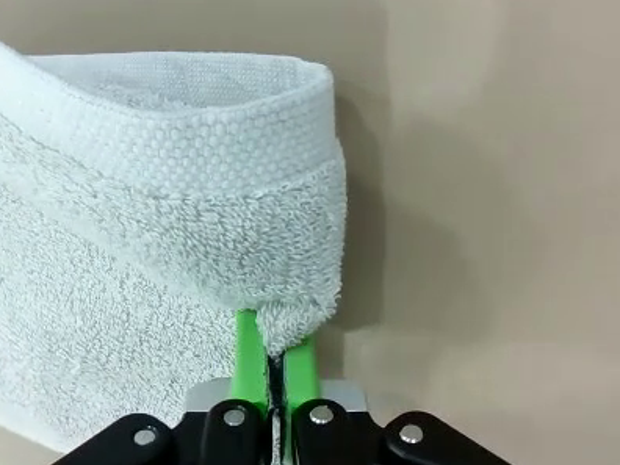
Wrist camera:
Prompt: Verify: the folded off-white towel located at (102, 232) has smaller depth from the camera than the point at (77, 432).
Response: yep

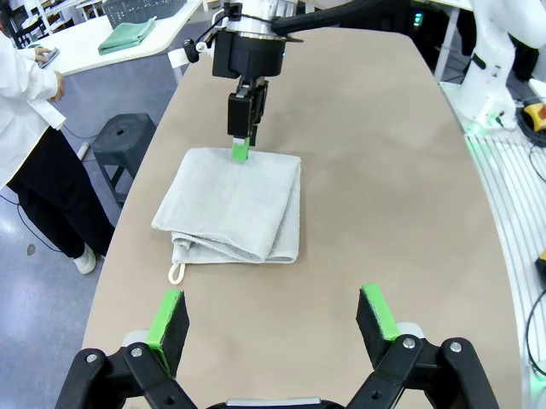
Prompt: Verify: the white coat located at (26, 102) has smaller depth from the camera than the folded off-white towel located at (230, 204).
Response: nope

